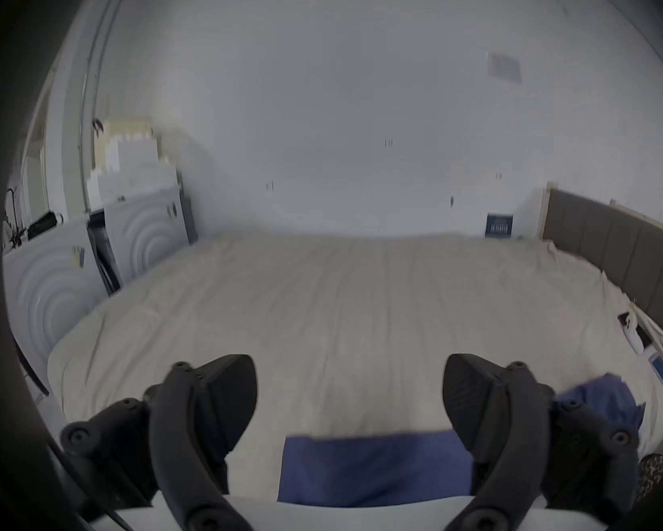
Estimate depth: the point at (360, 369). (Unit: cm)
about 39.9 cm
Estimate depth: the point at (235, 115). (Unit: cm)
about 103.2 cm
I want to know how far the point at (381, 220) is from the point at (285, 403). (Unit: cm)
about 98.8 cm
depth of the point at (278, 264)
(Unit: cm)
about 83.8 cm
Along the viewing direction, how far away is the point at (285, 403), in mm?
about 339 mm
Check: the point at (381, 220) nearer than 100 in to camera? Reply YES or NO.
YES
